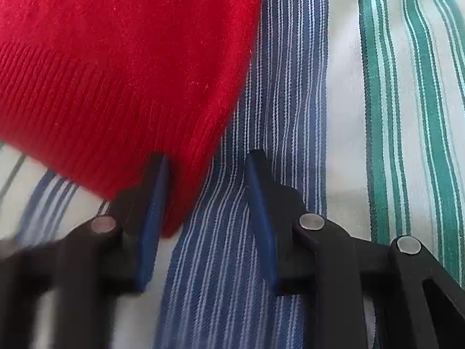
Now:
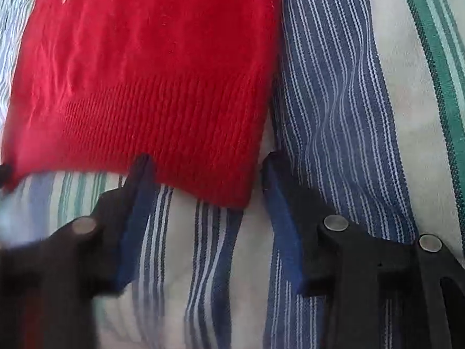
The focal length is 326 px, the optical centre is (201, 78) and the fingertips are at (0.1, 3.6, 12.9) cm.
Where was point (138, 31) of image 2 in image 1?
[81, 2]
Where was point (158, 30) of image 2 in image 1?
[105, 11]
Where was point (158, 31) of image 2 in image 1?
[105, 13]
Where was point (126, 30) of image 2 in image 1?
out of view
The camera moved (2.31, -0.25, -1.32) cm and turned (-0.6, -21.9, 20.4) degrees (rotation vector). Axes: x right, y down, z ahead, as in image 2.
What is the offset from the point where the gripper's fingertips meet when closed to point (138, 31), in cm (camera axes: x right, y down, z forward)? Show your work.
In image 1: (81, 2)
Lens distortion: too large to triangulate
Estimated depth ≈ 17.5 cm
Right of the camera = (x − centre x) × depth / focal length = (138 − 201) × 17.5 / 326 = -3.4 cm
Down from the camera = (y − centre y) × depth / focal length = (31 − 78) × 17.5 / 326 = -2.5 cm
Offset = (right, down, depth) − fingertips = (-3.4, -2.5, 17.5) − (0.1, 3.6, 12.9) = (-3.5, -6.1, 4.6) cm
Between the fingers? no
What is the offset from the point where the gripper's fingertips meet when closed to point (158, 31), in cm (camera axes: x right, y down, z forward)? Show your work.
In image 1: (105, 13)
Lens distortion: too large to triangulate
Estimated depth ≈ 16.4 cm
Right of the camera = (x − centre x) × depth / focal length = (158 − 201) × 16.4 / 326 = -2.2 cm
Down from the camera = (y − centre y) × depth / focal length = (31 − 78) × 16.4 / 326 = -2.4 cm
Offset = (right, down, depth) − fingertips = (-2.2, -2.4, 16.4) − (0.1, 3.6, 12.9) = (-2.3, -6.0, 3.5) cm
Between the fingers? no
